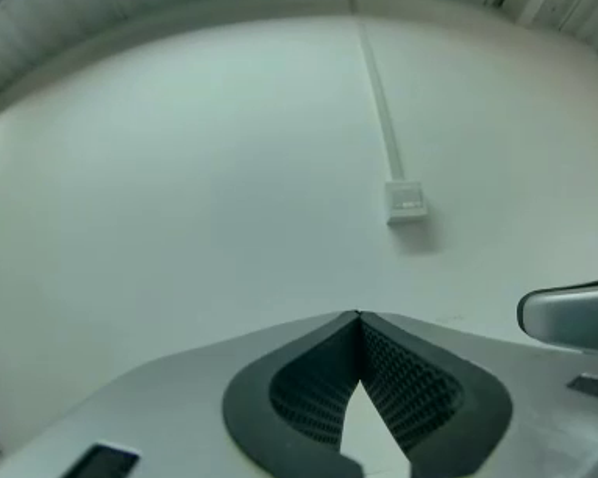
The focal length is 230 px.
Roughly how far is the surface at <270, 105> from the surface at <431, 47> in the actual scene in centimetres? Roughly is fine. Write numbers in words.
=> sixty-five centimetres
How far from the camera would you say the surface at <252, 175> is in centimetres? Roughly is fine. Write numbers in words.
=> fifty-six centimetres
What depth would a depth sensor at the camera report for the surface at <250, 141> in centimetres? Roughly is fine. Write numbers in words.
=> fifty-nine centimetres
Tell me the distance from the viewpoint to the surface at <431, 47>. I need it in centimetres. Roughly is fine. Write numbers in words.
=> sixty centimetres
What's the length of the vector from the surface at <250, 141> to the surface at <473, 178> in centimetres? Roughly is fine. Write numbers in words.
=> fifty-nine centimetres
